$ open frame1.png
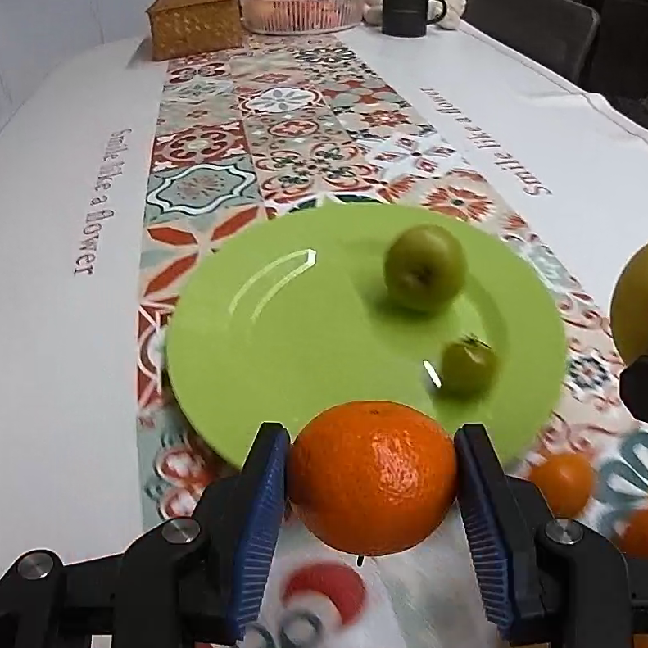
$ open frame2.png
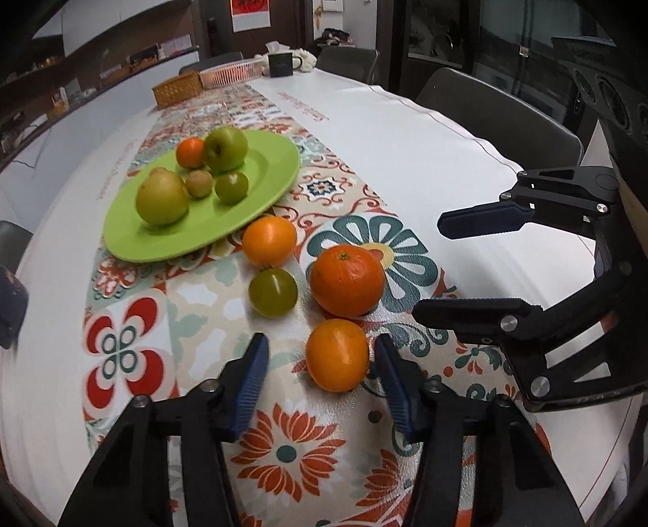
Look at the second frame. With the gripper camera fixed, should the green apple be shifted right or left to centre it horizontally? Right
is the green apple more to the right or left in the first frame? Right
